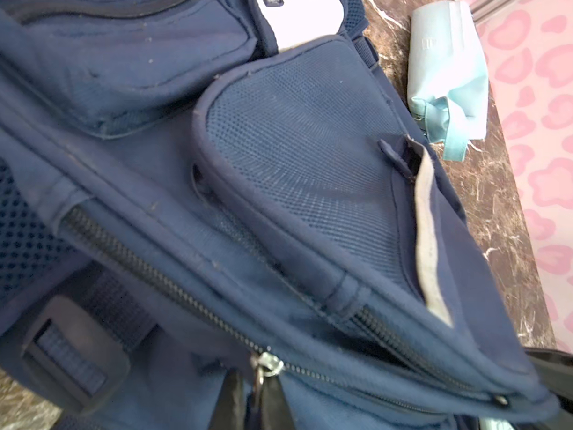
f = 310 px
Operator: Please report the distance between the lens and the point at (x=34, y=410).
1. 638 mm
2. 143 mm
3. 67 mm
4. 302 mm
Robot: 2
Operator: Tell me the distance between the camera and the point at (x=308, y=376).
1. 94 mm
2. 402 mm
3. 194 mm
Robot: 1
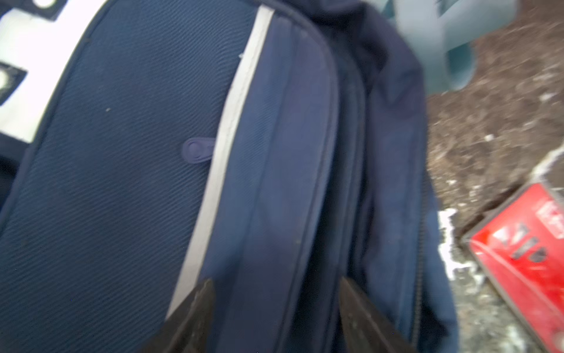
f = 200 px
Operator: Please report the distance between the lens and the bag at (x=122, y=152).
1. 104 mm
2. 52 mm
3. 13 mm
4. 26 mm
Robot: 1
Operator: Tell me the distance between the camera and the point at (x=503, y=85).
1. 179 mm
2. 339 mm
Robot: 1
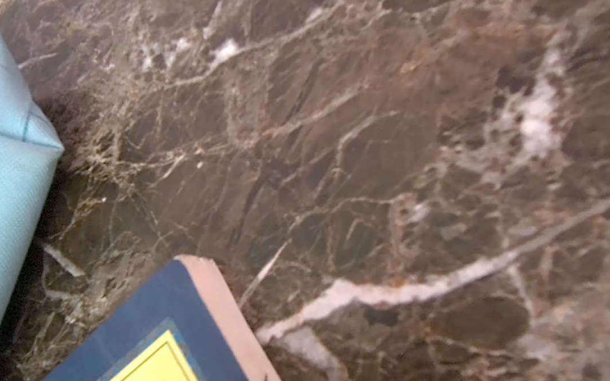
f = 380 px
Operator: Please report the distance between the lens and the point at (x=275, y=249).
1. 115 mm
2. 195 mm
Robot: 1
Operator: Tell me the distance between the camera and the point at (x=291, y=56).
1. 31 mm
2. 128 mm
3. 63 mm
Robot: 2
